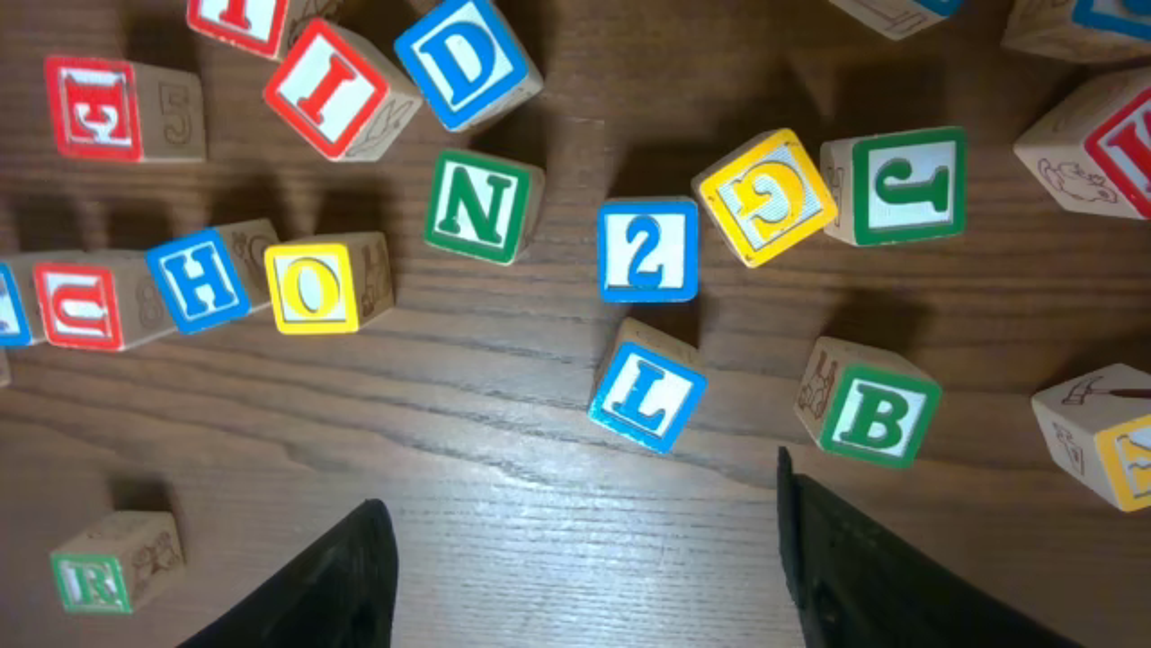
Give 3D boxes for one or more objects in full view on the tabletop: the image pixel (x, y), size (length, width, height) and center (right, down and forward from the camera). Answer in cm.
1. wooden alphabet block: [335, 89], [3.4, 3.4, 3.1], [-7.0, -7.3, 18.7] cm
2. wooden alphabet block: [855, 400], [3.4, 3.3, 3.1], [9.4, 2.3, 19.6] cm
3. wooden alphabet block: [99, 108], [3.3, 3.0, 3.0], [-14.9, -7.1, 19.6] cm
4. wooden alphabet block: [651, 382], [3.4, 3.3, 3.1], [2.4, 1.8, 20.2] cm
5. wooden alphabet block: [337, 283], [3.3, 3.1, 3.0], [-8.3, -1.6, 20.4] cm
6. wooden alphabet block: [205, 279], [3.4, 3.1, 3.0], [-12.2, -1.8, 20.8] cm

